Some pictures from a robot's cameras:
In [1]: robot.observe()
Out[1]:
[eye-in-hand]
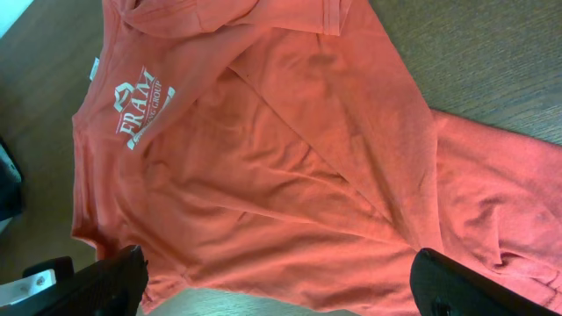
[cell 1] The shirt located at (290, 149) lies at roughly 31.2 centimeters from the camera.
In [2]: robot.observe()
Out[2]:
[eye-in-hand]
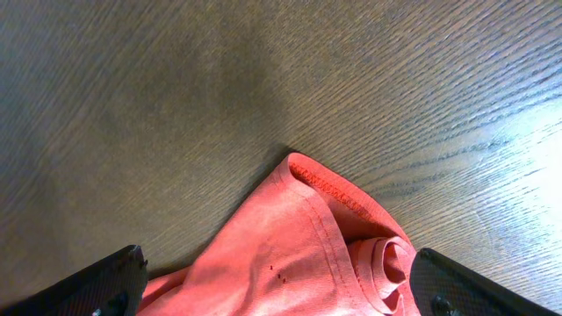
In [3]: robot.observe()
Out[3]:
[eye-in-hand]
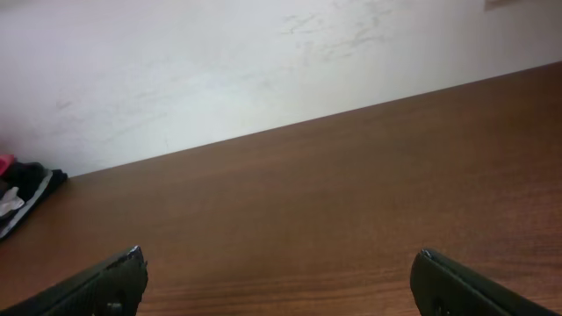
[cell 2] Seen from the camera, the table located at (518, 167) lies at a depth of 15.0 centimeters.
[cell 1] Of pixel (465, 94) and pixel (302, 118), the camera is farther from pixel (302, 118).
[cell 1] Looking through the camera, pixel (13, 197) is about 50.0 centimeters away.
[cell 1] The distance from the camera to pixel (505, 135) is 23.8 centimeters.
